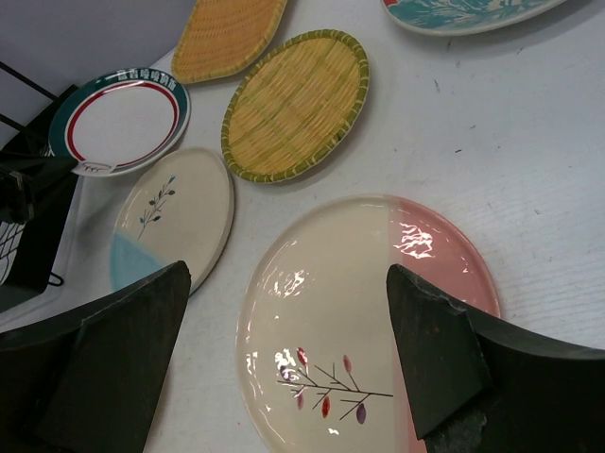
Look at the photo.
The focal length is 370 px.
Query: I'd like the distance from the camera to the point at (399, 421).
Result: It's roughly 9.2 inches from the lens.
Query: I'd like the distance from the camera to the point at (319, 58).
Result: It's roughly 15.1 inches from the lens.
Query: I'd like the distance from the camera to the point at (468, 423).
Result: It's roughly 3.1 inches from the lens.
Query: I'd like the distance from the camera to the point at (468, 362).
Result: It's roughly 3.1 inches from the lens.
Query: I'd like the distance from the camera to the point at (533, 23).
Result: It's roughly 11.1 inches from the lens.
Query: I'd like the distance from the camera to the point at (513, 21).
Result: It's roughly 10.6 inches from the lens.
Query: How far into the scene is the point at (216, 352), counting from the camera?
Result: About 13.6 inches from the camera.
